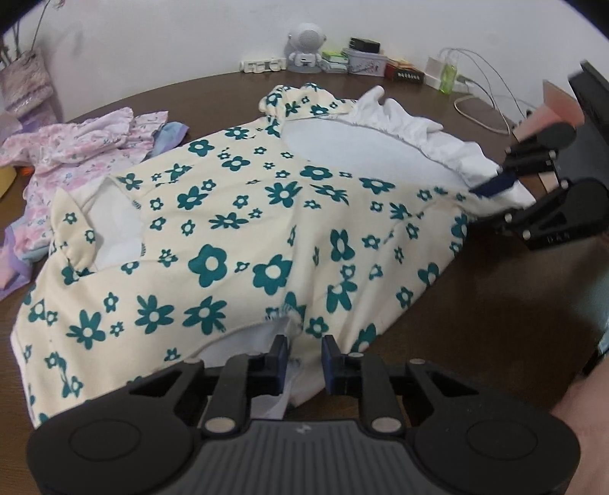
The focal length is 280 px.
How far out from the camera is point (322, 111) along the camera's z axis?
0.37m

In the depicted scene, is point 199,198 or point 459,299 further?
point 199,198

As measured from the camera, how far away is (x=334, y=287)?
0.621ft

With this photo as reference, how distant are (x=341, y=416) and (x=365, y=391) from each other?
0.303 feet

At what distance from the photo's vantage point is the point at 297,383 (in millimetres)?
162

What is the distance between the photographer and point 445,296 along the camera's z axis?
0.21 metres

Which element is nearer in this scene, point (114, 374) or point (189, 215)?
point (114, 374)

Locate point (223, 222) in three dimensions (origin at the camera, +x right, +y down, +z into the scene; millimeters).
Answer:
(-65, -42, 217)

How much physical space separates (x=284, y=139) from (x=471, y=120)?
18.13 inches

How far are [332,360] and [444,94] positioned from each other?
77.5cm

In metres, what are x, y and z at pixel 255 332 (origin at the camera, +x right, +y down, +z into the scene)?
(-0.030, 0.035, 0.172)

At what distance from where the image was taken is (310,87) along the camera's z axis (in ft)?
1.15

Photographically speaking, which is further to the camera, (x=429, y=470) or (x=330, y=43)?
(x=330, y=43)

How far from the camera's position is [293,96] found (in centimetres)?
33.3

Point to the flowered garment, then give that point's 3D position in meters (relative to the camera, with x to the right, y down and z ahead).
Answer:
[266,236], at (-0.028, -0.029, 0.205)

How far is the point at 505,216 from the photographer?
19.6 centimetres

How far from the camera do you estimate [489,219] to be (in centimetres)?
21.4

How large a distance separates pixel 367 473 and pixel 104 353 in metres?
0.19
